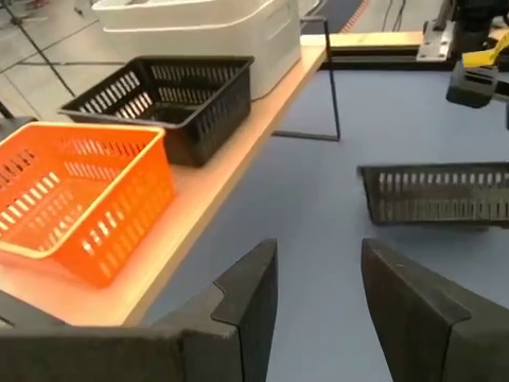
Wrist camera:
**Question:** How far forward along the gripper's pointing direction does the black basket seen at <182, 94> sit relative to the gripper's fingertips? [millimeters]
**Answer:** 289 mm.

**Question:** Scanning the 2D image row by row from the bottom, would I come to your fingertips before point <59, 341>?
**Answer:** Nope.

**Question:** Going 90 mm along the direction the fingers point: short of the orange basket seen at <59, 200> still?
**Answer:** Yep.

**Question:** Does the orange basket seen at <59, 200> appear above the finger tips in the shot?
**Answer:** Yep.

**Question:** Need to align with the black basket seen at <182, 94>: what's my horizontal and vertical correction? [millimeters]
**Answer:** 125 mm to the left, then 30 mm up.

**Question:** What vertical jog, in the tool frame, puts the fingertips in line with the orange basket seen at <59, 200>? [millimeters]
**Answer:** 54 mm down.

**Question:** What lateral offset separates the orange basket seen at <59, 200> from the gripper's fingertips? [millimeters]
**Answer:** 216 mm to the left.

